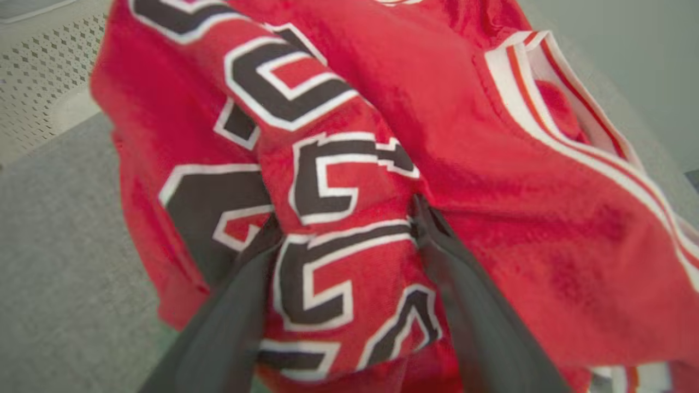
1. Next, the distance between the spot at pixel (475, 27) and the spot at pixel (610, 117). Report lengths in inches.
4.7 in
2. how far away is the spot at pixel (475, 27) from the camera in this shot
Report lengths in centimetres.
15.8 cm
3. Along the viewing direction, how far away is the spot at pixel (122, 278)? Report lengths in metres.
0.083 m
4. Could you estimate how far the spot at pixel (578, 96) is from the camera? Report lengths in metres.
0.146 m
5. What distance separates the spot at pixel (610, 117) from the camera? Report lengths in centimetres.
18.0 cm
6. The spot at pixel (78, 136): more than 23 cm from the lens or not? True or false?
False
